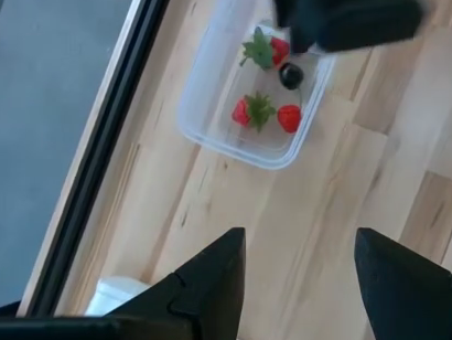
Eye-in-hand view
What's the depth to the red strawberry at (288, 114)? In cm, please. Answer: Approximately 35.1 centimeters
